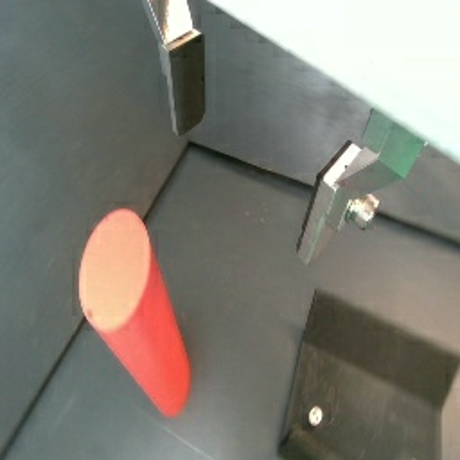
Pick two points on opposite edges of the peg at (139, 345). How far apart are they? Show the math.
Physical span ≈ 14.5 cm
Edge pixels: (99, 223), (162, 412)
Span in the image = √((162 - 99)² + (412 - 223)²) = 199 px
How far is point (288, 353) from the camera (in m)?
0.27
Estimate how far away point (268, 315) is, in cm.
28.6
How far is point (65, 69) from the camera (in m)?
0.30
